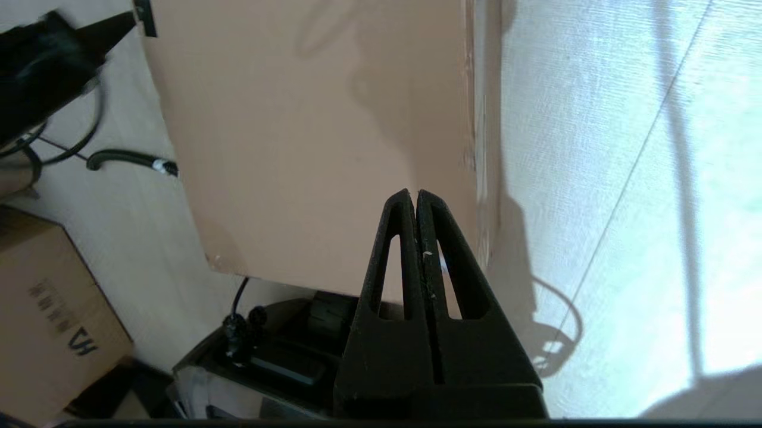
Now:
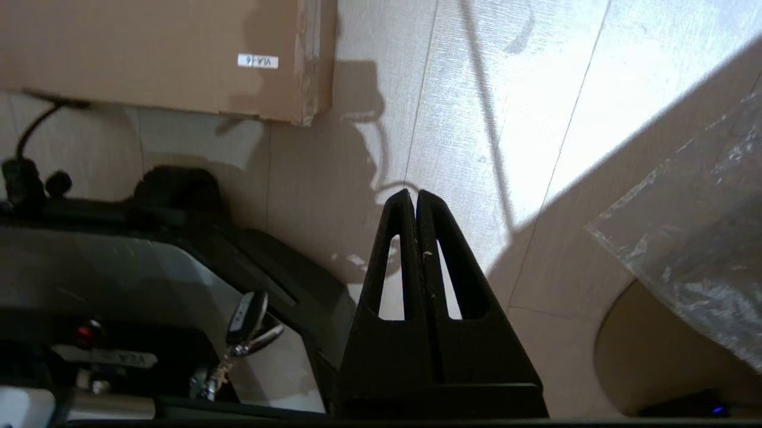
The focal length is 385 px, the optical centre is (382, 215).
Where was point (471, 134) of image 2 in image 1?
[663, 276]
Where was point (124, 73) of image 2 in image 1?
[307, 253]
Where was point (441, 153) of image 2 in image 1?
[619, 287]
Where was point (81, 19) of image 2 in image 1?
[274, 208]
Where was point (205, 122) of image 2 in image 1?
hidden
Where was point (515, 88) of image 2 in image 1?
[741, 241]
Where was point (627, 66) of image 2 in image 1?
out of view
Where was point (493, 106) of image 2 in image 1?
[701, 254]
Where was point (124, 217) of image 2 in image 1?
[311, 383]
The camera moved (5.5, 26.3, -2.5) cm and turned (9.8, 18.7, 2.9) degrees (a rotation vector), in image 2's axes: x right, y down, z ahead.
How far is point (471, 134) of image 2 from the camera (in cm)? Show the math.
Match in image 1: (663, 276)
Lens distortion: small
With the camera's turn undone = (663, 276) rotated by (-9.8, -18.7, -2.9) degrees = (513, 321)
Disparity in y = 321 - 134 = 187 px
Pixels from centre = 321 - 215 = 106 px
Depth = (focal length * move down - pixels from centre * move ahead) / disparity = (385 * 26.3 - 106 * (-2.5)) / 187 = (10125.5 - (-265)) / 187 = 10390.5 / 187 = 55.6 cm
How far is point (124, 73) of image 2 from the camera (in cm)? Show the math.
Match in image 1: (307, 253)
Lens distortion: small
With the camera's turn undone = (307, 253) rotated by (-9.8, -18.7, -2.9) degrees = (161, 340)
Disparity in y = 340 - 73 = 267 px
Pixels from centre = 340 - 215 = 125 px
Depth = (focal length * move down - pixels from centre * move ahead) / disparity = (385 * 26.3 - 125 * (-2.5)) / 267 = (10125.5 - (-312.5)) / 267 = 10438 / 267 = 39.1 cm
